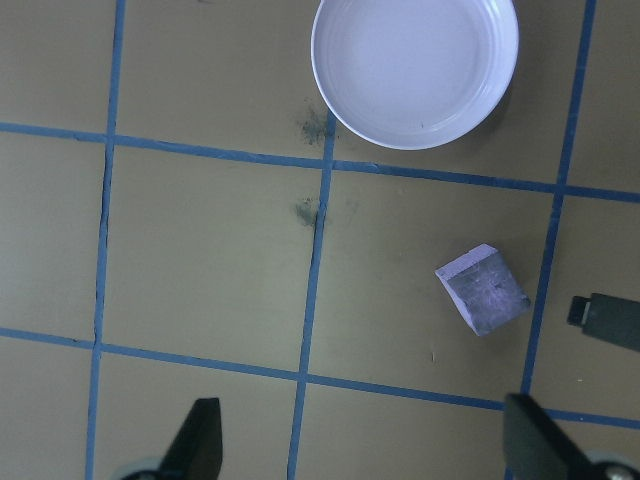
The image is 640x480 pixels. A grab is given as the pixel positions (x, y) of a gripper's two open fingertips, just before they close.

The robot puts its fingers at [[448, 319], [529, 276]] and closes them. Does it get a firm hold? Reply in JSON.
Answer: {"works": true}

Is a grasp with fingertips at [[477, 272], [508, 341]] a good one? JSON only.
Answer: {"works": false, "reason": "finger_hits_object"}

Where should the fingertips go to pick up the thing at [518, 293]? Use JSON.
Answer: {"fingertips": [[447, 305], [515, 267]]}

